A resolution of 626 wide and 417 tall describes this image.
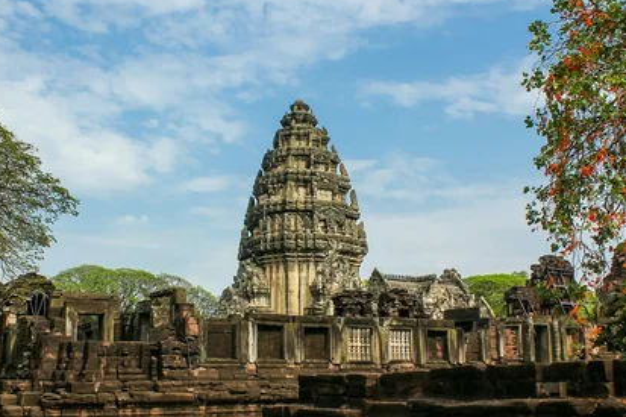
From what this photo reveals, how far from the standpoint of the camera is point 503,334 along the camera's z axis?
26667 millimetres

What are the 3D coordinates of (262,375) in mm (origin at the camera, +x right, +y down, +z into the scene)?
(-1302, 4338, 21128)

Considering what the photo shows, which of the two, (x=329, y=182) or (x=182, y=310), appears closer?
(x=182, y=310)

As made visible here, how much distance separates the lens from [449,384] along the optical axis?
750 cm

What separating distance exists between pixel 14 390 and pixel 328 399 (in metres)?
11.6

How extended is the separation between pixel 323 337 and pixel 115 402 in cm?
712

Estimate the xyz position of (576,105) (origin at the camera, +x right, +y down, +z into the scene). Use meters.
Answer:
(3.48, -1.36, 10.91)

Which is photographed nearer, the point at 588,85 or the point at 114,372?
the point at 588,85

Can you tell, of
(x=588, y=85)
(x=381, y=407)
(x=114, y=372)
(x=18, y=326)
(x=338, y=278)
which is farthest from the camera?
(x=338, y=278)

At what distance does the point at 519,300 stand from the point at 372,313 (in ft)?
20.7

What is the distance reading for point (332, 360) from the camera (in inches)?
899

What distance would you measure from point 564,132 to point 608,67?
1.08 m

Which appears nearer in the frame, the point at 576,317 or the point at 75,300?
the point at 576,317

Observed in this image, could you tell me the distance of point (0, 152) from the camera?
24.5m

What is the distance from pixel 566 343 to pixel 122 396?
1743 cm

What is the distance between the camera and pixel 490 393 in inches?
278

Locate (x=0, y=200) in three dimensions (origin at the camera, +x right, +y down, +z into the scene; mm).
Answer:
(-9455, -228, 24659)

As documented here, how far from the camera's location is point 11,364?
22298 mm

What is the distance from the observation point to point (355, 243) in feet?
188

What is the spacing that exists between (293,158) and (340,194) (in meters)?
4.25

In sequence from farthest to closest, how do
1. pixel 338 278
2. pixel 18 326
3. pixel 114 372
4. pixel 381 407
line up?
pixel 338 278
pixel 18 326
pixel 114 372
pixel 381 407

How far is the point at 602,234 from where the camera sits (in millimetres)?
10571

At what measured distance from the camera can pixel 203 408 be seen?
19.0 m
